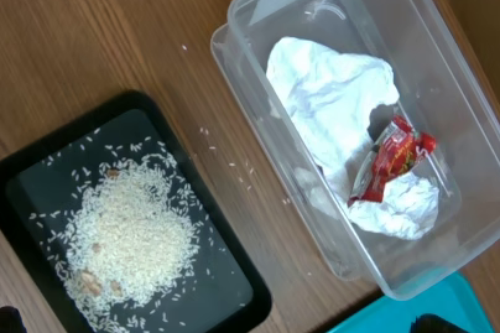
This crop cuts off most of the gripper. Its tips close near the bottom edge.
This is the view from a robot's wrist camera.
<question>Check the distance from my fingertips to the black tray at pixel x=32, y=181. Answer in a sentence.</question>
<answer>The straight-line distance between the gripper tips and the black tray is 15 inches.</answer>
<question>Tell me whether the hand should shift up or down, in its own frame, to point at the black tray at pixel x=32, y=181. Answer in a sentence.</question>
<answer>For pointing at the black tray at pixel x=32, y=181, the required vertical shift in gripper coordinates is down.</answer>
